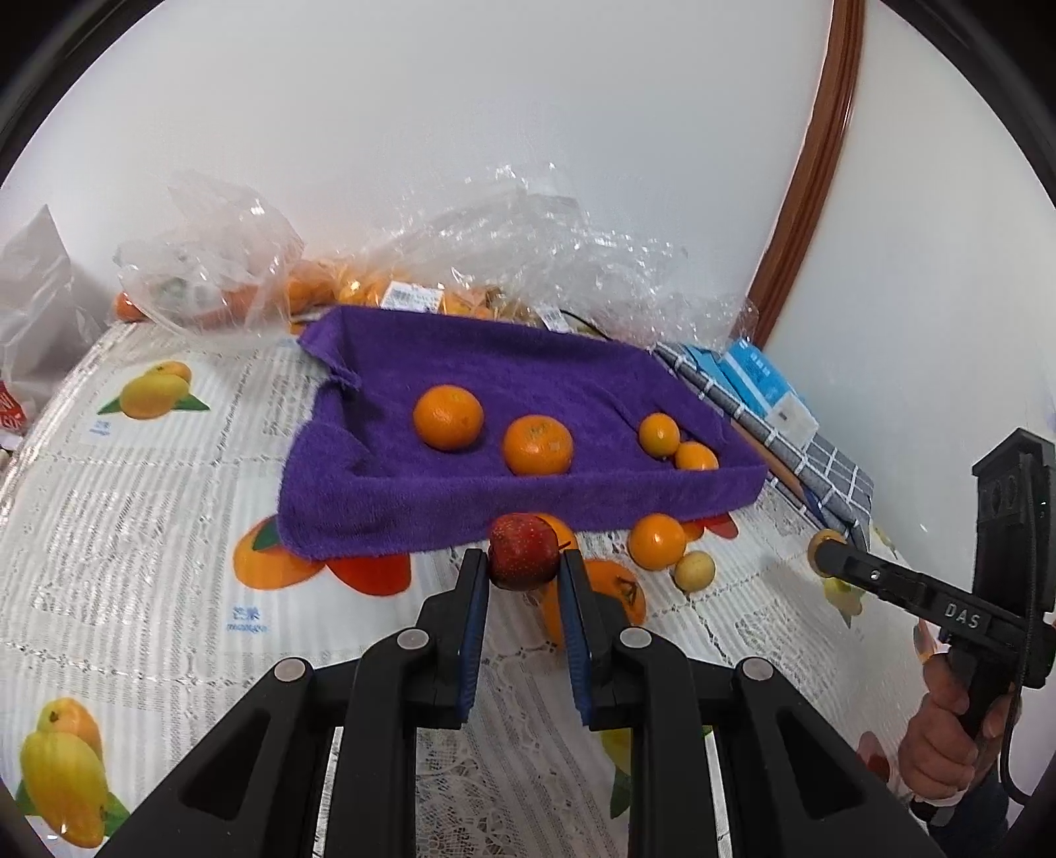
Operator: What gripper opening do I need for the red fruit near (522,552) in cm? Format: JSON
Robot: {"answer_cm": 2.0}
Operator: Tell me how far into the scene the red fruit near (522,552) sits, measured from the camera. (in cm) Format: JSON
Robot: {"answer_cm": 11.0}
Operator: Need the farther of the large orange near (658,537) and the purple terry towel from the camera. Format: JSON
Robot: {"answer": "large orange"}
